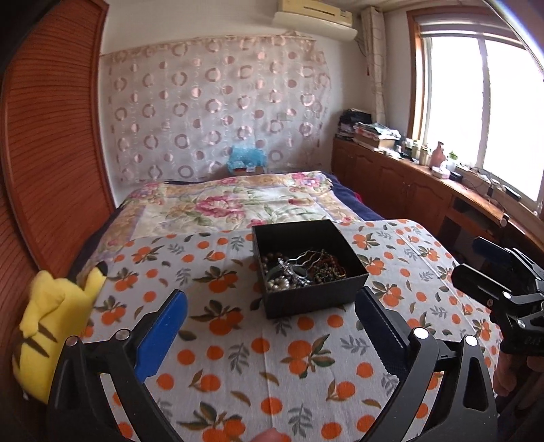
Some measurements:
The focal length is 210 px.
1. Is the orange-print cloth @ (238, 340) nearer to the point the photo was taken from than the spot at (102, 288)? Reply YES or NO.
YES
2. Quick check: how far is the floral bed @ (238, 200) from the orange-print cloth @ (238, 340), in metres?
1.018
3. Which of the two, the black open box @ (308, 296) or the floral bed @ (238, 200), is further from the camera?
floral bed
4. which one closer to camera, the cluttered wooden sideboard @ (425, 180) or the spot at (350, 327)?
spot at (350, 327)
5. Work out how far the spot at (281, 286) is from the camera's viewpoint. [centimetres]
24.7
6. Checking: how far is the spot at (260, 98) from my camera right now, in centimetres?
174.5
